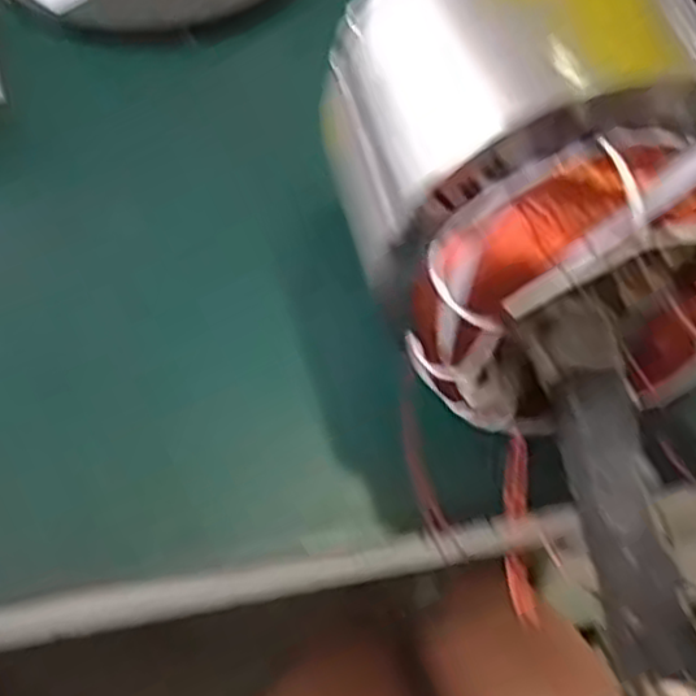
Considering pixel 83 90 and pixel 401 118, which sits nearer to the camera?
pixel 401 118

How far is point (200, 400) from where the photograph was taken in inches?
18.70

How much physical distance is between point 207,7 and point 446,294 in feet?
1.048

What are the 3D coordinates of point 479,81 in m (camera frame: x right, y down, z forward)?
(0.047, -0.096, 0.331)

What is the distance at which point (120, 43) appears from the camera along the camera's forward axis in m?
0.505

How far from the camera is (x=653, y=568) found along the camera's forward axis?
30.6 centimetres

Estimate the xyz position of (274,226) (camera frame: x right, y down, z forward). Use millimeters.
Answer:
(-40, -66, 487)

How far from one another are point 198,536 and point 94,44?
0.279m

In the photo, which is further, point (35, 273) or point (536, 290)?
point (35, 273)

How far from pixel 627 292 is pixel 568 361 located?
0.180ft

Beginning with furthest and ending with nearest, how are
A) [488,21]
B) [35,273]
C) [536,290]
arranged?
[35,273] > [488,21] > [536,290]

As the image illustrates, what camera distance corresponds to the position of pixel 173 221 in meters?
0.477

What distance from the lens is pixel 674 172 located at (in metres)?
0.273

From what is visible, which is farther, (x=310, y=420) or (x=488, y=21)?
(x=310, y=420)

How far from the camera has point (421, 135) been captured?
13.29 inches

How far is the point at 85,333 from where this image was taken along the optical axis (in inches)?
18.18

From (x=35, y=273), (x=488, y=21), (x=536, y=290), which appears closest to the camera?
(x=536, y=290)

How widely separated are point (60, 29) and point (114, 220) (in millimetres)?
123

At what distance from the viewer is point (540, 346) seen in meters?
0.339

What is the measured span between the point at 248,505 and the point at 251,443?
33 mm

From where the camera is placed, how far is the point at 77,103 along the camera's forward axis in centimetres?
48.3

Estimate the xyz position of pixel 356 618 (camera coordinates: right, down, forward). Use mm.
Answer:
(6, 187, 604)

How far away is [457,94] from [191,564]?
10.64 inches
